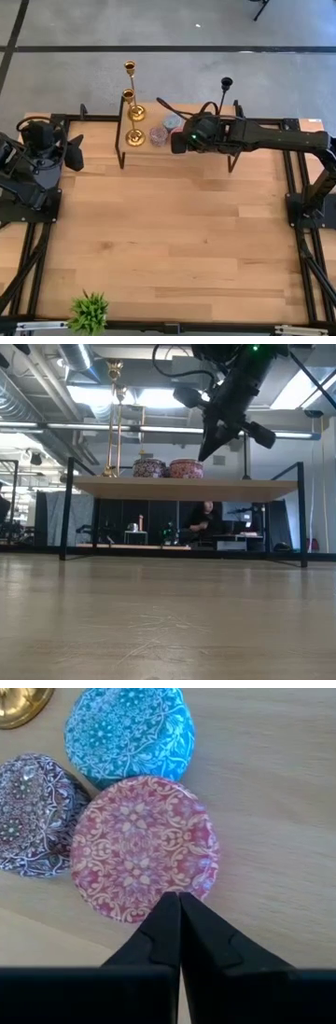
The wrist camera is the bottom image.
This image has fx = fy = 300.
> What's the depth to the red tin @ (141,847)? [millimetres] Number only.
118
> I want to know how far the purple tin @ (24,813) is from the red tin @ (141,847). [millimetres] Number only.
66
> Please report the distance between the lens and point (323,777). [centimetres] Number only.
14.2
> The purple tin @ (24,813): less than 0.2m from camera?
yes
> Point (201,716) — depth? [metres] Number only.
0.169
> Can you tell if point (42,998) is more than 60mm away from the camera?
no
